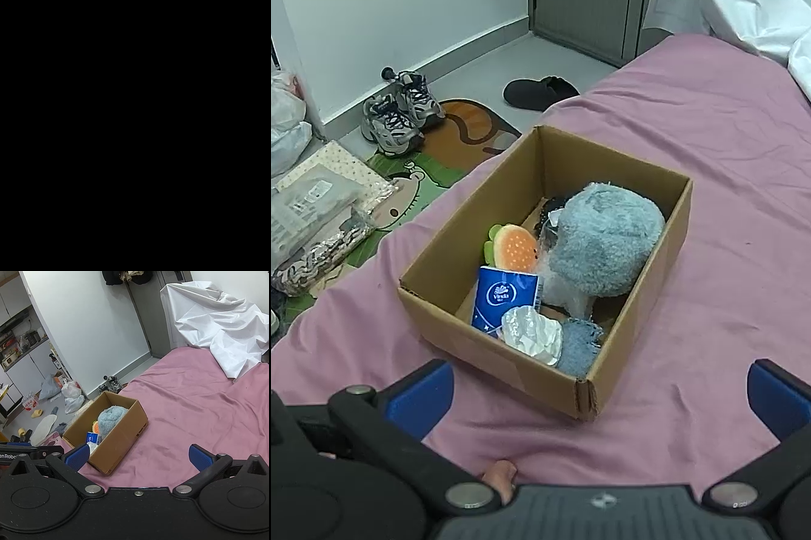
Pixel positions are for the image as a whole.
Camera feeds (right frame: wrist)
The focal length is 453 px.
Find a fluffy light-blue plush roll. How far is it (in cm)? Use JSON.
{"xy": [606, 239], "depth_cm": 30.2}
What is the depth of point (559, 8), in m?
1.444
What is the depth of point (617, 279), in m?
0.314
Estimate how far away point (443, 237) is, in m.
0.315
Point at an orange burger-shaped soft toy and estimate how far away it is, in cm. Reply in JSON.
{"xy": [515, 246], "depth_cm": 37.1}
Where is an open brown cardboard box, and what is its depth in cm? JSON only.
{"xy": [510, 354], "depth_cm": 26.2}
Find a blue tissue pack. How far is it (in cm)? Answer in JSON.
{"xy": [504, 299], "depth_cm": 33.4}
